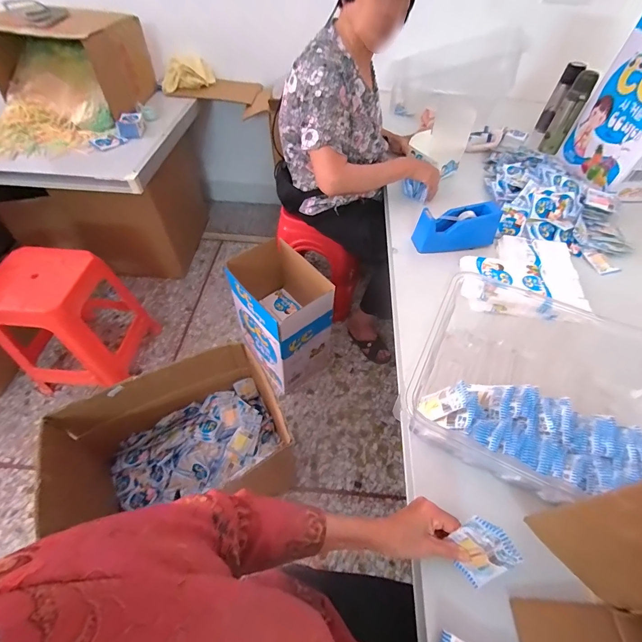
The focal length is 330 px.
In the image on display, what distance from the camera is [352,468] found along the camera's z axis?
3.854ft

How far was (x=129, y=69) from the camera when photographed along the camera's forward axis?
1.235m

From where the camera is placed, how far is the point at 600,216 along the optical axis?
3.172 feet

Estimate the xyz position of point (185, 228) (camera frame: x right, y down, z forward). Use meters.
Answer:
(-0.839, -0.572, 2.045)

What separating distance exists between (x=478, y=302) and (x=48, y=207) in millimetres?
1649

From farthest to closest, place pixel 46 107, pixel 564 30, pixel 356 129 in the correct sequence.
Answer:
pixel 564 30 > pixel 46 107 > pixel 356 129

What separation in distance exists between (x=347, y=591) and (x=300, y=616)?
40.7 cm

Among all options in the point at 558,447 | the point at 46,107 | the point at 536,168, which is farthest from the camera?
the point at 46,107

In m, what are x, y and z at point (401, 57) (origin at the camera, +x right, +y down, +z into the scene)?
(0.362, -1.182, 1.489)

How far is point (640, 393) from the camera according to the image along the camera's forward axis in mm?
614

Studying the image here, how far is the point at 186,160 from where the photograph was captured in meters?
1.775

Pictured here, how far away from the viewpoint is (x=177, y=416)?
1.086 meters

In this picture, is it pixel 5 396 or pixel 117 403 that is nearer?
pixel 117 403

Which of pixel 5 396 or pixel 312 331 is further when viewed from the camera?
pixel 5 396

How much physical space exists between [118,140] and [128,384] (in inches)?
34.80

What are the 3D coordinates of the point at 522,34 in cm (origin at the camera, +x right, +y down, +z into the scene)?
(82.4, -117.2, 135.4)

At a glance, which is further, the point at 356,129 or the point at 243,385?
the point at 243,385

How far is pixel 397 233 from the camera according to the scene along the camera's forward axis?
93.6 centimetres

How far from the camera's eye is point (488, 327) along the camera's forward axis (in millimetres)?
706

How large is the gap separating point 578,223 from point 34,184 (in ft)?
5.564

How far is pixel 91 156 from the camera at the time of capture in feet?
3.588

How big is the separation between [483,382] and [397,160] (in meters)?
0.655

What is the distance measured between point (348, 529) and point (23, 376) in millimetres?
1503
